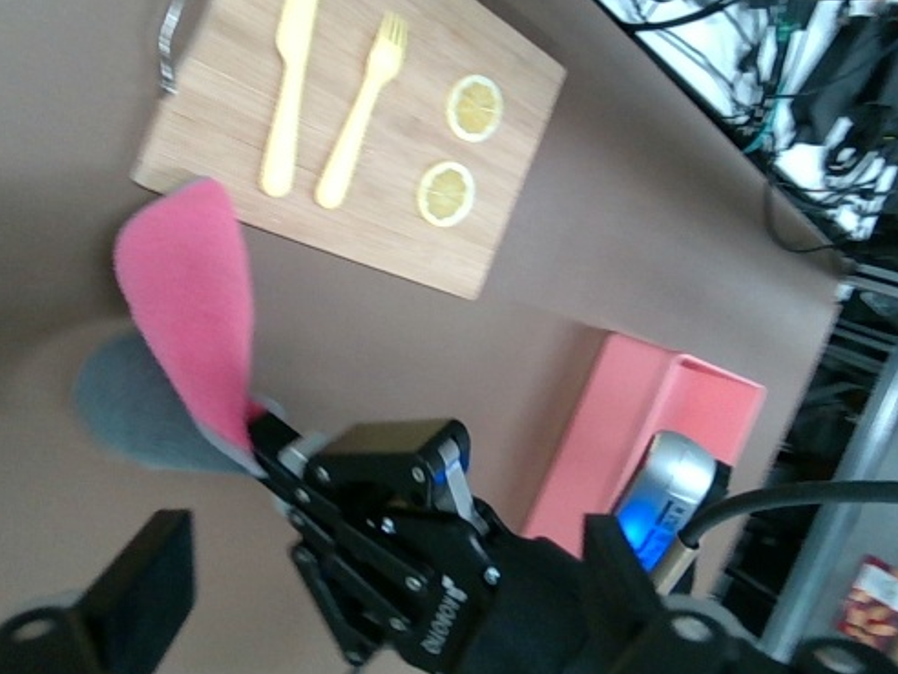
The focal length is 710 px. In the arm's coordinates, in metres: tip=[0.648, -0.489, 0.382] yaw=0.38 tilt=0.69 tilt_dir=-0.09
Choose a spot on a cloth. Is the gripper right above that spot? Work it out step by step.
Cloth: pixel (192, 293)
Spot straight below the gripper: (72, 196)
Gap right in the image: about 0.046 m
Gap up in the image: about -0.056 m
Image right, in the arm's axes = (cos(yaw), sin(yaw)) = (cos(0.38), sin(0.38)) = (0.929, 0.371)
Image up, in the arm's axes = (-sin(yaw), cos(yaw)) = (-0.371, 0.929)
Move = gap right * image right + gap up * image up = 0.046 * (0.929, 0.371) + (-0.056) * (-0.371, 0.929) = (0.064, -0.035) m
Target = tip + move = (0.648, -0.489) + (0.064, -0.035) = (0.712, -0.524) m
Length of the move = sqrt(0.064^2 + (-0.035)^2) = 0.073 m
Lined up (within 0.02 m)? 0.073 >= 0.02, so no
